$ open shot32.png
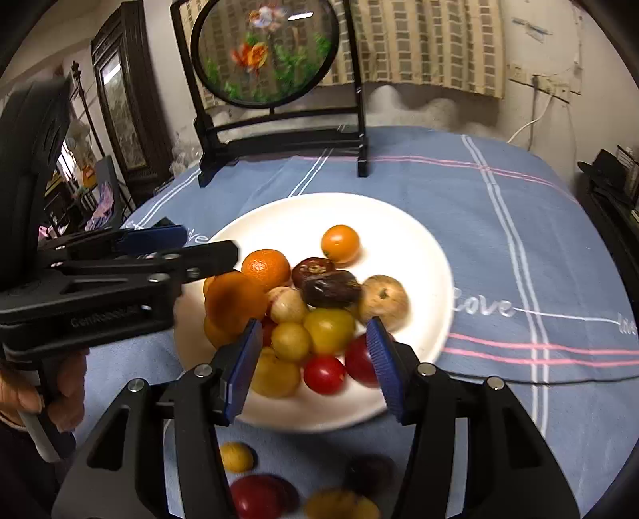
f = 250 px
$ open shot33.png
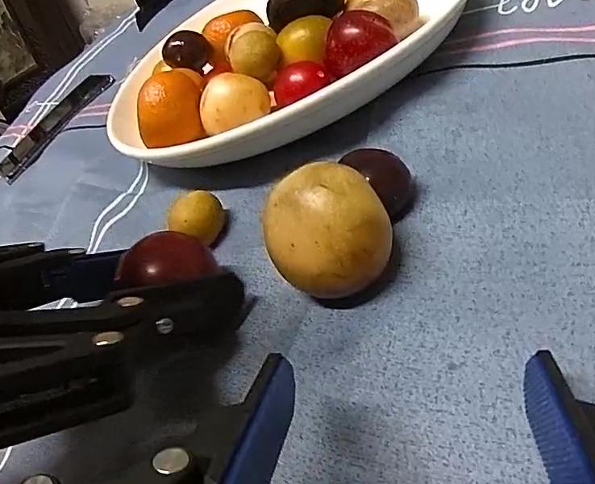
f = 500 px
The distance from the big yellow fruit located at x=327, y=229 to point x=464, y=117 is 9.4 centimetres.
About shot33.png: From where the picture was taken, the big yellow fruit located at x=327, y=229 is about 15.1 centimetres away.
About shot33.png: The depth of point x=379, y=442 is 13.1 centimetres.
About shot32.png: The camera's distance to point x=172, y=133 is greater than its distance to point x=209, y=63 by 93.9 centimetres.
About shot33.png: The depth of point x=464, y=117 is 20.1 centimetres.
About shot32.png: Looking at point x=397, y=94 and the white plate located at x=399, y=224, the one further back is point x=397, y=94.
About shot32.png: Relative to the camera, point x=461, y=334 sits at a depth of 17.4 centimetres.
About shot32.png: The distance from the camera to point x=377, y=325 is 10.9 centimetres.
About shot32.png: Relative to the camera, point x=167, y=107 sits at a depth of 113.8 centimetres.
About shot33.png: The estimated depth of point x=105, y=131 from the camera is 39.5 centimetres.
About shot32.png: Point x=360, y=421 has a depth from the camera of 14.6 centimetres.
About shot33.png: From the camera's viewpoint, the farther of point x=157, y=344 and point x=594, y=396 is point x=157, y=344.
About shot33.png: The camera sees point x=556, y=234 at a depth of 14.6 centimetres.
